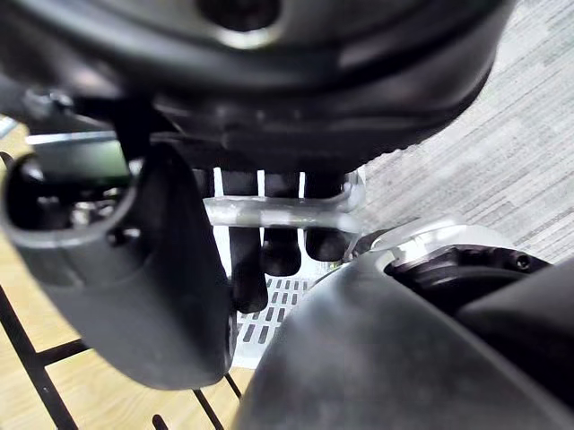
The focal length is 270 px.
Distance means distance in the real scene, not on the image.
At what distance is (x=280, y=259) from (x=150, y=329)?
59mm

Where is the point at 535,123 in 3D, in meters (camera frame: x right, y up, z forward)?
(0.519, 0.203, 0.567)

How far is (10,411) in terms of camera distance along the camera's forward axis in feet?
0.696

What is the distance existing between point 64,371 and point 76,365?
14 mm

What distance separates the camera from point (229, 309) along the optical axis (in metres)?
0.084

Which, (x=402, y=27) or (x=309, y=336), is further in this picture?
(x=309, y=336)

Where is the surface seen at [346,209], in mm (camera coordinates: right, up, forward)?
(20, 3, 96)

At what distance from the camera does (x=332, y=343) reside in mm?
76

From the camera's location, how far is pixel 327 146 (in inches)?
2.37

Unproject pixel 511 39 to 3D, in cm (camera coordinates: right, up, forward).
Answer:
(47.3, 38.5, 56.9)

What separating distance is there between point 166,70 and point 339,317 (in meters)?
0.074

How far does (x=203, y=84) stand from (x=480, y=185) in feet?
2.330

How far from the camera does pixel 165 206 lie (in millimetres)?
52

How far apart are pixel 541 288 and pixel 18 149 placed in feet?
1.845

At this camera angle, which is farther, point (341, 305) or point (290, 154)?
point (341, 305)

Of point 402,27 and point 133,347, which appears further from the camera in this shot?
point 133,347

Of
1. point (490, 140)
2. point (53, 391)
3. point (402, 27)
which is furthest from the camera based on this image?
point (490, 140)

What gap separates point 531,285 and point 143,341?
9.2cm

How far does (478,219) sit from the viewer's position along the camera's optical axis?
0.608 m

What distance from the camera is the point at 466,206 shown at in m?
0.612

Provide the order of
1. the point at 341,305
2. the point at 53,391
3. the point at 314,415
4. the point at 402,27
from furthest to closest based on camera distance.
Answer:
the point at 53,391 → the point at 341,305 → the point at 314,415 → the point at 402,27

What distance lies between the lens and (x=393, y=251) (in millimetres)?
132

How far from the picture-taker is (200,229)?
0.063 m
